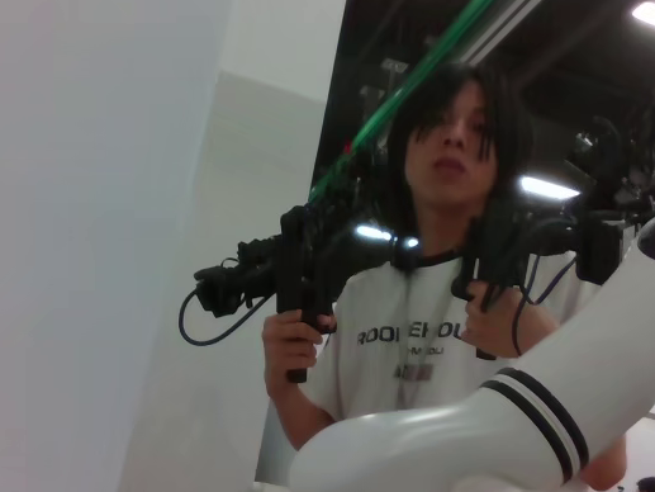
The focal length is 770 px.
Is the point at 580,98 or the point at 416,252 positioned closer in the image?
the point at 416,252

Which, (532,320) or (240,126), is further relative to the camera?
(240,126)

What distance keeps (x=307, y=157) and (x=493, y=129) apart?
766mm

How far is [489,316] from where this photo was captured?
2.895ft

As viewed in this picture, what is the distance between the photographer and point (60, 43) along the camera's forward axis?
744 mm

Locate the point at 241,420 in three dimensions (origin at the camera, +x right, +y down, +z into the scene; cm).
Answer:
(-18.6, 37.8, 166.2)

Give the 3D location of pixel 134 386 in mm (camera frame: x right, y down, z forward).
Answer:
(-181, 132, 719)

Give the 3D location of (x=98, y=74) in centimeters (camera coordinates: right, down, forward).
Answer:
(-22.5, -16.9, 75.1)

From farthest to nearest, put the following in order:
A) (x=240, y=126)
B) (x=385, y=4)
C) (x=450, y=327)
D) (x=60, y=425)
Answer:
1. (x=385, y=4)
2. (x=240, y=126)
3. (x=450, y=327)
4. (x=60, y=425)

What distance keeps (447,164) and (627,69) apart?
10.600ft

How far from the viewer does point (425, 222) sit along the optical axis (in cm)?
118.5

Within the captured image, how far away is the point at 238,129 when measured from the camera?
1.823 metres

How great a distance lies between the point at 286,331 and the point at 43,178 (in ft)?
1.097

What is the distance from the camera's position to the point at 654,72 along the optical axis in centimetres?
397.2

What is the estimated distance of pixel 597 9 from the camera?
356.3 centimetres

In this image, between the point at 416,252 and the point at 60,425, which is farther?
the point at 416,252

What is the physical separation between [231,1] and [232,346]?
3.262 ft

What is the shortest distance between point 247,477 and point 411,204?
76.0 cm

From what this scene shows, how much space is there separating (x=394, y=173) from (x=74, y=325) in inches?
25.47

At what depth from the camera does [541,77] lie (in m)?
4.147

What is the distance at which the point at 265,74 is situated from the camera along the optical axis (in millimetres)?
1863

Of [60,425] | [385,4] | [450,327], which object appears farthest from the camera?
[385,4]

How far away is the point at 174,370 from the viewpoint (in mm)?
1644
